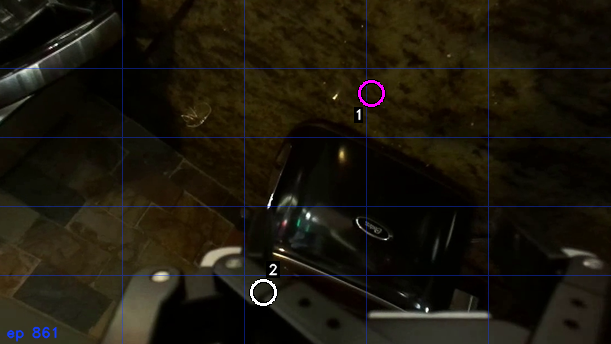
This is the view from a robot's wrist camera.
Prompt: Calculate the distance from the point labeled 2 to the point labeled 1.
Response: Roughly 38.5 cm

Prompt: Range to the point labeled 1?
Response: Roughly 45.3 cm

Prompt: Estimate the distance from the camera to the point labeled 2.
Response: Roughly 9.4 cm

